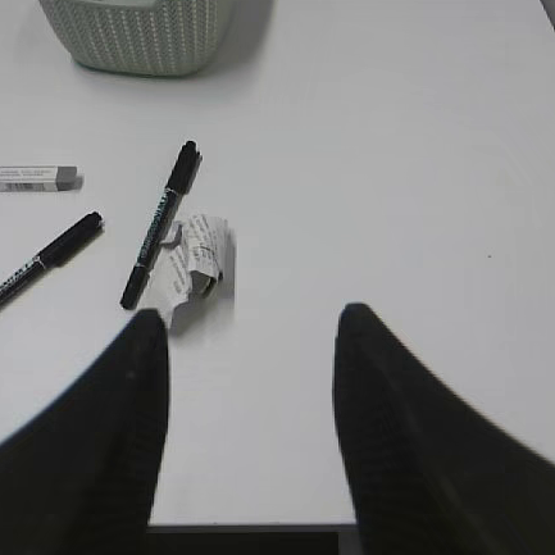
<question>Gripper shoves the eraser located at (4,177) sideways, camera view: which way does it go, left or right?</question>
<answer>left</answer>
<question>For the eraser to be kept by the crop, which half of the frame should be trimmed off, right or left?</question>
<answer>right</answer>
